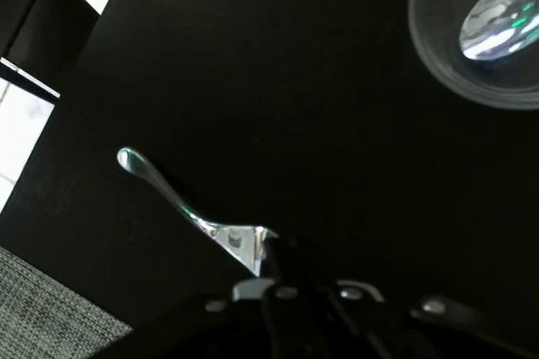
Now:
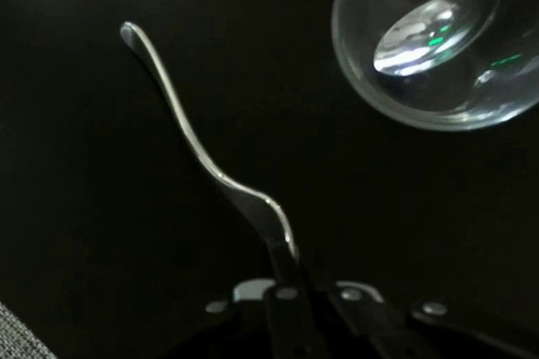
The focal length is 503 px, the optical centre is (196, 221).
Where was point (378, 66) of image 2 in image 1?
[467, 54]
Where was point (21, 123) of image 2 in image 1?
[148, 196]
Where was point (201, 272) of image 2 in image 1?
hidden
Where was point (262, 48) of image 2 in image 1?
[343, 66]
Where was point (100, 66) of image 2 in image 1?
[199, 127]
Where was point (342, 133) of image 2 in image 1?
[446, 126]
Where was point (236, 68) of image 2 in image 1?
[323, 93]
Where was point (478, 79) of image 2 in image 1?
out of view
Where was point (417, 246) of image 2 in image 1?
out of view
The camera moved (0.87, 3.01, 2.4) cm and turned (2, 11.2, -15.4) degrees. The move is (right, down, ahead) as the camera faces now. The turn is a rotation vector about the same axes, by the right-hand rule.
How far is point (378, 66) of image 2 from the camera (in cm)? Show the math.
Same point in image 1: (467, 54)
Lens distortion: small
With the camera's turn undone = (467, 54) rotated by (-2, -11.2, 15.4) degrees = (378, 144)
Disparity in y = 144 - 66 = 78 px
Pixels from centre = 144 - 221 = -77 px
Depth = (focal length * move down - pixels from centre * move ahead) / disparity = (503 * 3.01 - (-77) * 2.4) / 78 = (1514.03 - (-184.8)) / 78 = 1698.83 / 78 = 21.8 cm
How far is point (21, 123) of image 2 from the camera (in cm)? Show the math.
Same point in image 1: (148, 196)
Lens distortion: small
With the camera's turn undone = (148, 196) rotated by (-2, -11.2, 15.4) degrees = (53, 187)
Disparity in y = 187 - 123 = 64 px
Pixels from centre = 187 - 221 = -34 px
Depth = (focal length * move down - pixels from centre * move ahead) / disparity = (503 * 3.01 - (-34) * 2.4) / 64 = (1514.03 - (-81.6)) / 64 = 1595.63 / 64 = 24.9 cm
